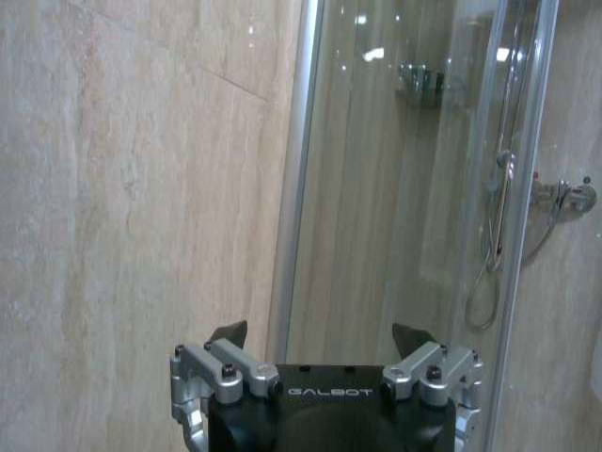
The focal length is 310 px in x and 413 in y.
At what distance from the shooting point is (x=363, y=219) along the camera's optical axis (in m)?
0.647

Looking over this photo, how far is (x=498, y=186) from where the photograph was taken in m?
0.518

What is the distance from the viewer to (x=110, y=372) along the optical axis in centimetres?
45.0

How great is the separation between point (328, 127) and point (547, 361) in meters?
1.052

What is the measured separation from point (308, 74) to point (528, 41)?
0.407 metres

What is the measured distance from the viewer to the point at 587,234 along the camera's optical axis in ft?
3.440

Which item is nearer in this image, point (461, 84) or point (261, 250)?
point (461, 84)

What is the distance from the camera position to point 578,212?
1.060 metres

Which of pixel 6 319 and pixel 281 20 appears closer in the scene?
pixel 6 319

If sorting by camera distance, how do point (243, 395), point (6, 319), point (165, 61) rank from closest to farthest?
point (243, 395) < point (6, 319) < point (165, 61)

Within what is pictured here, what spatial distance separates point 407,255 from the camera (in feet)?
1.974

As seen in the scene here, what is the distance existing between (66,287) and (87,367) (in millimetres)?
96

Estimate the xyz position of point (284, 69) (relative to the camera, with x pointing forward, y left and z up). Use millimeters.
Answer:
(665, 47, 265)

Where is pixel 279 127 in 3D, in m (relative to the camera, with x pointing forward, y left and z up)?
(0.672, 0.057, 0.171)

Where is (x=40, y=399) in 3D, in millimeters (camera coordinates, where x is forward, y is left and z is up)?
(386, 338, -161)

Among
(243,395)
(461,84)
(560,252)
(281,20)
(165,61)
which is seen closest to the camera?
(243,395)

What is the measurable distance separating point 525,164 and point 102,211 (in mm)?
656

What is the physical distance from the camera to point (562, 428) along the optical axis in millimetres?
1062

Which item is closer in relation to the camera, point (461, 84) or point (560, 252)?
point (461, 84)

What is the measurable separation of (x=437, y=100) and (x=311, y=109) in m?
0.265

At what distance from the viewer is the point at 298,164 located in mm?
688

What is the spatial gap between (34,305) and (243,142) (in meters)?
0.365

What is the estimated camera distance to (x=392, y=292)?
61.5 cm
